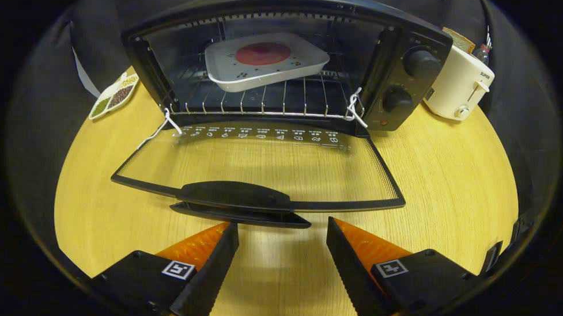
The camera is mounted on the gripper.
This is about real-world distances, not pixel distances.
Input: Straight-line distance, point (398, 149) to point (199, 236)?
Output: roughly 26.6 centimetres
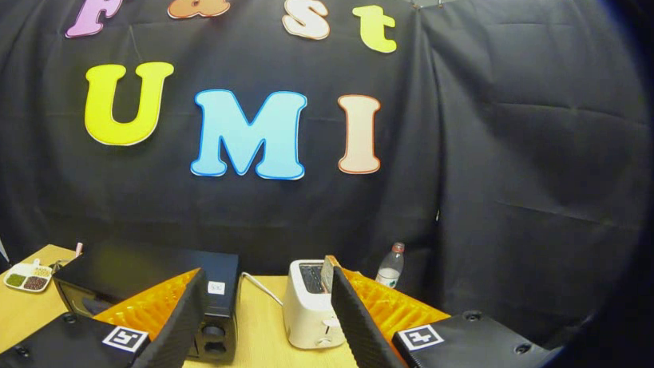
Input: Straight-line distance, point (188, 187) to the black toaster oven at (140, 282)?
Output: roughly 45.8 centimetres
